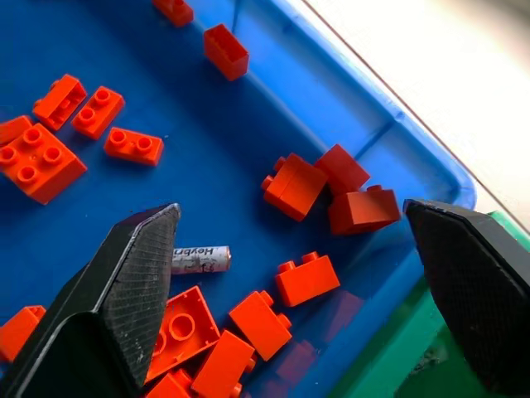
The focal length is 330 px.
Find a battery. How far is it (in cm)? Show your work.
Pixel: (190, 260)
Opposite edges: (200, 247), (201, 272)
Size in pixels = √((201 - 200)² + (272 - 247)²) = 25 px
Physical size ≈ 1.3 cm
Distance from the camera = focal length · physical size / size in pixels = 330 · 1.3 / 25 = 17.2 cm
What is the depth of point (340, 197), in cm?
19.4
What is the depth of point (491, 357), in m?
0.065
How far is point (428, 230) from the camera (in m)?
0.088
